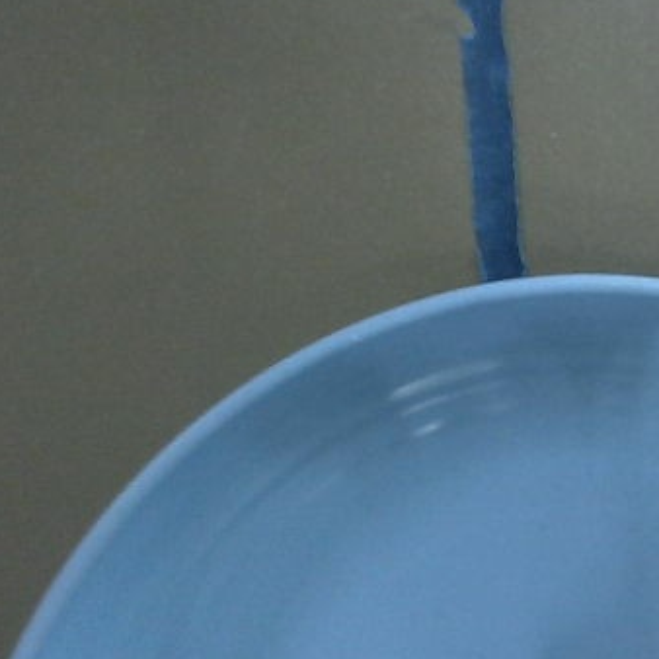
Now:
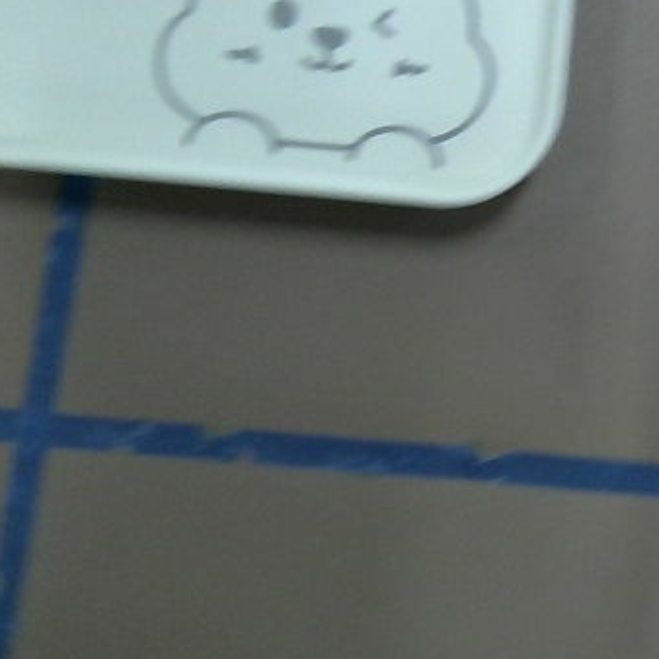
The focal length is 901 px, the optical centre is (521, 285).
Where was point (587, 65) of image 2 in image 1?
out of view
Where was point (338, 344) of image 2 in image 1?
out of view
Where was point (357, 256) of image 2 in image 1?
out of view
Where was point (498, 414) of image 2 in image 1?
out of view
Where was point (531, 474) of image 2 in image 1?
out of view
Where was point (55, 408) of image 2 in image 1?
out of view
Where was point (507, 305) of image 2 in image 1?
out of view
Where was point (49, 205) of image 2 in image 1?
out of view
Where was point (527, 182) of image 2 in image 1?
out of view
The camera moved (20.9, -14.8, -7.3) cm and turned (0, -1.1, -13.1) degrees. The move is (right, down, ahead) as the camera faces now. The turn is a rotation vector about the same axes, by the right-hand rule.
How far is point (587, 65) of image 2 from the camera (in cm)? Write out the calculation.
Match in image 1: out of view, so can't triangulate
Depth by eye: about 29.1 cm
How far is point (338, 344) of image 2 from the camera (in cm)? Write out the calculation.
Match in image 1: out of view, so can't triangulate
Depth by eye: about 27.9 cm
